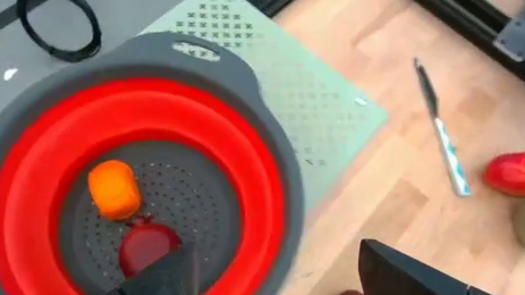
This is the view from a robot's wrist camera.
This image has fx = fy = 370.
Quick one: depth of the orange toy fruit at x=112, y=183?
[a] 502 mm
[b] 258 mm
b
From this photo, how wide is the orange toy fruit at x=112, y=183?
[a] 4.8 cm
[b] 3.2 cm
b
